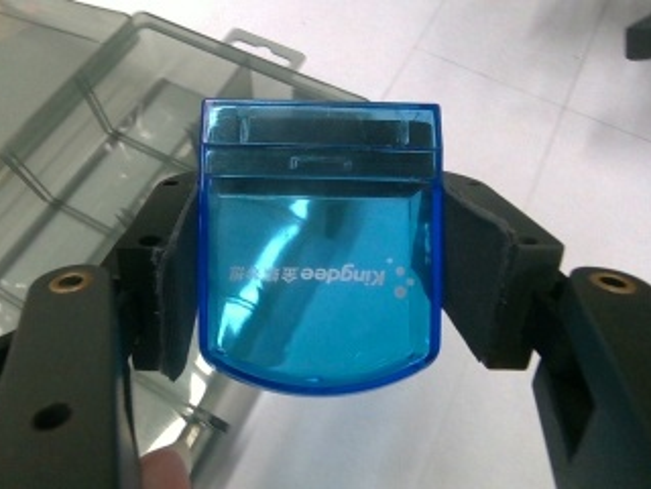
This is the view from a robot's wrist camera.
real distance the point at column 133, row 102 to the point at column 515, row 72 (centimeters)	22.5
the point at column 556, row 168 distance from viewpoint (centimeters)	24.6
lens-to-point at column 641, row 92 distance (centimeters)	27.6
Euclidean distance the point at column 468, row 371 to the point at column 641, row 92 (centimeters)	20.7
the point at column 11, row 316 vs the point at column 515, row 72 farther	point at column 515, row 72
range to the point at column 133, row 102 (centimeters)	23.8
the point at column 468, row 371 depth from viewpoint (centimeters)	19.4
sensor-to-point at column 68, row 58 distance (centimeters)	25.0
